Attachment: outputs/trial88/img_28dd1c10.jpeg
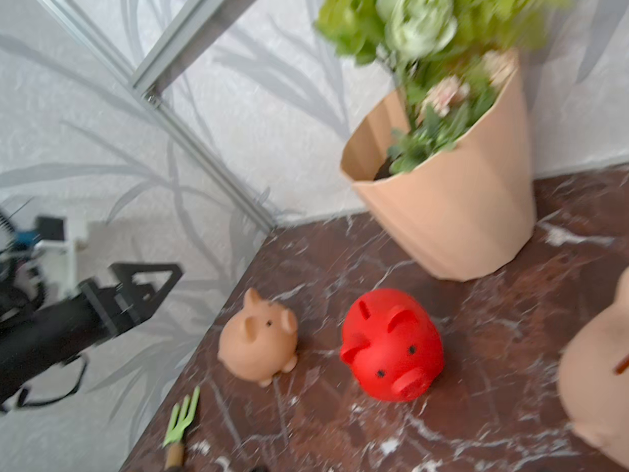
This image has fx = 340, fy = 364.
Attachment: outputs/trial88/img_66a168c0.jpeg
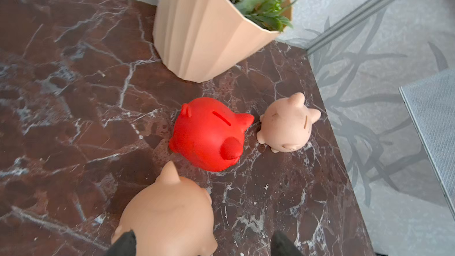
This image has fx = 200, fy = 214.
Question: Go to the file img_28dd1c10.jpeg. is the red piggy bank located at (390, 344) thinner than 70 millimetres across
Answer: no

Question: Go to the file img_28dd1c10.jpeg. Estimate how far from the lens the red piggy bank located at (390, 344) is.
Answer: 324 millimetres

